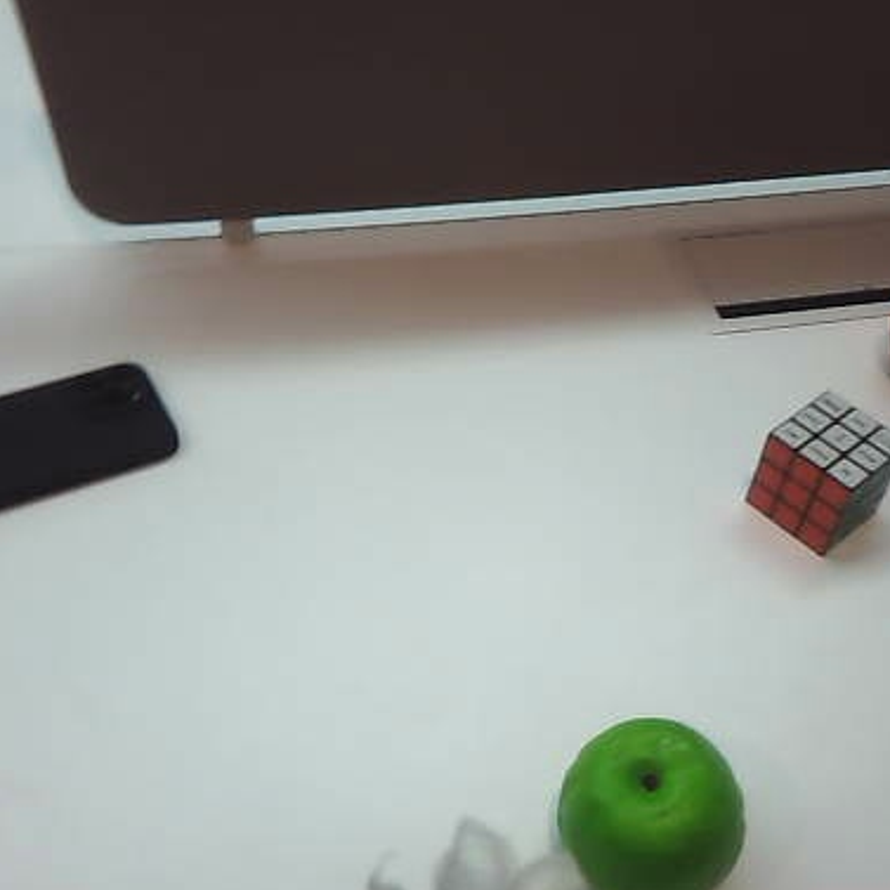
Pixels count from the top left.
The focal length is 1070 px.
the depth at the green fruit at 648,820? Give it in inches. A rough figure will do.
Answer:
about 17 in
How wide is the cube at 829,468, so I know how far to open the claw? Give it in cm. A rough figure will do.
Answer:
about 8 cm
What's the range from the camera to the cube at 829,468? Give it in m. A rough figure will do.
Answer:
about 0.58 m
